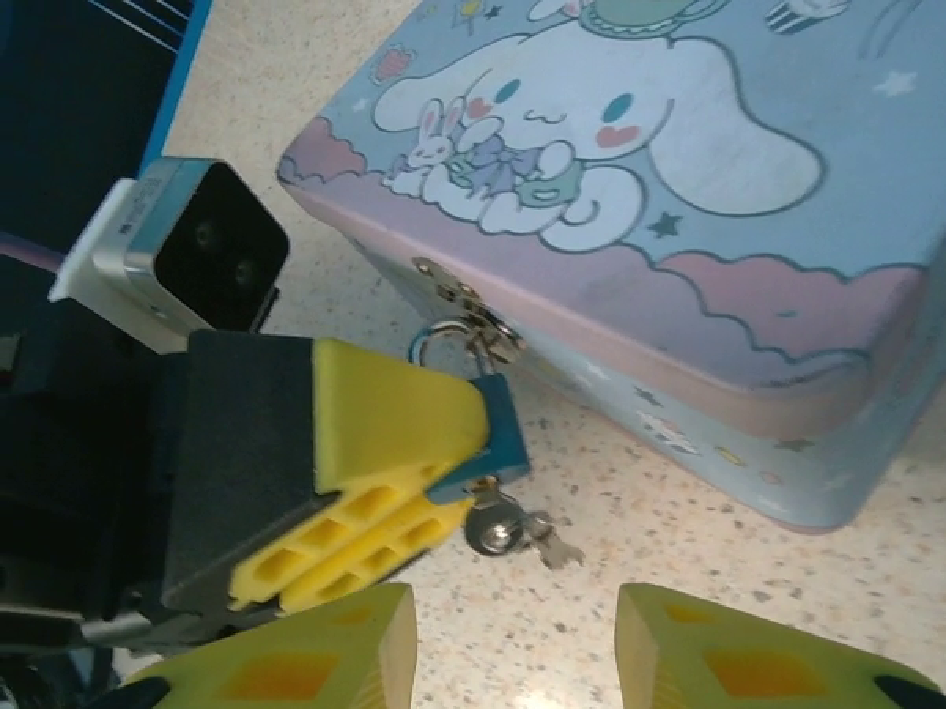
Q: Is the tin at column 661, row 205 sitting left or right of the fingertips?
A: right
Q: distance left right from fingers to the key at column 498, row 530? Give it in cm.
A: left 0.3 cm
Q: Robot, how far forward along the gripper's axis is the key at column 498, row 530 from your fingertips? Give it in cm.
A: about 3.6 cm
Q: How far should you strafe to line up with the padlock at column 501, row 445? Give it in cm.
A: left 0.3 cm
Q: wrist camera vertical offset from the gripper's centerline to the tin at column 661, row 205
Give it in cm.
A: up 5.3 cm
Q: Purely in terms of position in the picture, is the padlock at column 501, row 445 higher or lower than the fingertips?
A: higher
